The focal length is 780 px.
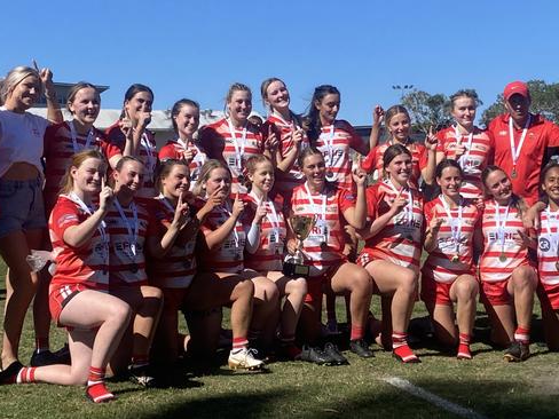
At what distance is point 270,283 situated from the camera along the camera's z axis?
20.3 feet

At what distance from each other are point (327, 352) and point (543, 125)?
3.10m

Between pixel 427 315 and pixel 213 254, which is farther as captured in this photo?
pixel 427 315

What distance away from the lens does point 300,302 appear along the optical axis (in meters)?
6.36

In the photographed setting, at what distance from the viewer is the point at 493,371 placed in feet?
19.4

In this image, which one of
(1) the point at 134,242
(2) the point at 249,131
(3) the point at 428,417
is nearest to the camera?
(3) the point at 428,417

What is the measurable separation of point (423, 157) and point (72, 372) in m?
4.00

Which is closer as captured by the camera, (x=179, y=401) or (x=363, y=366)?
(x=179, y=401)

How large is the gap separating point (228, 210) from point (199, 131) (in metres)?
1.28

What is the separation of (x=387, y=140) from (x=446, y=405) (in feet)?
11.7

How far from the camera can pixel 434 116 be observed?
59.7 meters

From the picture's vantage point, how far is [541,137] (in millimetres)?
7261

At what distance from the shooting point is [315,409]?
16.0 ft

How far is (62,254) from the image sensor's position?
5.28 metres

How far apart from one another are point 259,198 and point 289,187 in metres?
0.91

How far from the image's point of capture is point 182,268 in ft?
19.8

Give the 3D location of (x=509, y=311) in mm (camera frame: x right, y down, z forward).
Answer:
(1981, 884, 6623)

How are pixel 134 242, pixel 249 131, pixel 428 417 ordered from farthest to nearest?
1. pixel 249 131
2. pixel 134 242
3. pixel 428 417

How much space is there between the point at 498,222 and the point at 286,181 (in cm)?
199

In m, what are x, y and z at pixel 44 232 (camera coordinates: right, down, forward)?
(-1.79, 0.18, 5.96)

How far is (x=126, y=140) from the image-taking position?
20.8ft

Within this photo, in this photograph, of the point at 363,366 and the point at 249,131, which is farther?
the point at 249,131

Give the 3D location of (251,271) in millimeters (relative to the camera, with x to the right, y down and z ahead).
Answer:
(-230, 512, 6376)
